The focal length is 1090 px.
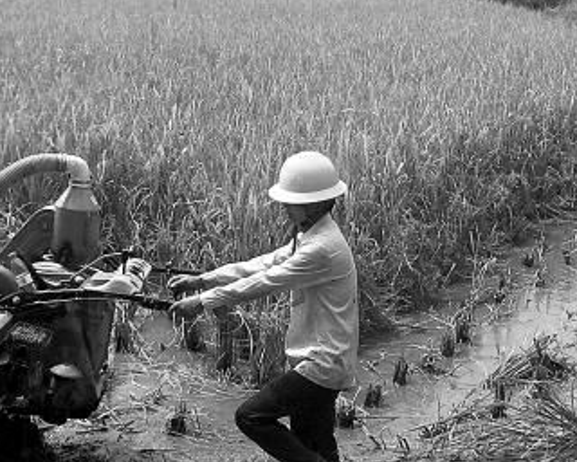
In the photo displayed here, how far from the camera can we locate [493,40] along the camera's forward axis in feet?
48.8

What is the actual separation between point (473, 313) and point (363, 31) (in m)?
10.8

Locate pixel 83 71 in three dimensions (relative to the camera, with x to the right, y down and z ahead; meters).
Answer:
(-1.93, -1.51, 10.11)

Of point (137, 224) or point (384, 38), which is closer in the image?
point (137, 224)

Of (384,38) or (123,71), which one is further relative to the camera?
(384,38)

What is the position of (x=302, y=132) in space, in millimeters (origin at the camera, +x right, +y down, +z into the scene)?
(88, -654, 7201)

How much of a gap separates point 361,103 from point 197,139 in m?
2.42

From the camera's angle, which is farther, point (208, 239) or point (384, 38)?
point (384, 38)

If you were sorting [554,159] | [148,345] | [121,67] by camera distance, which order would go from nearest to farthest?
[148,345]
[554,159]
[121,67]

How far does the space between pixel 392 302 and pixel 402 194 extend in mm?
972

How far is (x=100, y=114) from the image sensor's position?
23.7 ft

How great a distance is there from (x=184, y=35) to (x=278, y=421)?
37.4 feet

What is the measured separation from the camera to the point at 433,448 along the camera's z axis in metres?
4.25

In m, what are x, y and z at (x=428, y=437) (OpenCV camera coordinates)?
(0.54, 0.80, 4.34)

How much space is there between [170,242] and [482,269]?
1.97m

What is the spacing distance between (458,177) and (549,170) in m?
1.45

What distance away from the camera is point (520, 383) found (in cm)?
487

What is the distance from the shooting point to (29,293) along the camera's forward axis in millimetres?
3497

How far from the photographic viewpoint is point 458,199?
22.7 feet

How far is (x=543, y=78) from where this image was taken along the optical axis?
1082 cm

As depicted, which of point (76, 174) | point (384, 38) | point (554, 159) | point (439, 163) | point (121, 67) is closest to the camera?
point (76, 174)

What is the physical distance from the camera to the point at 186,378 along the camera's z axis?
15.8 feet

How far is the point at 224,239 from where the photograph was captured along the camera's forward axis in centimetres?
559
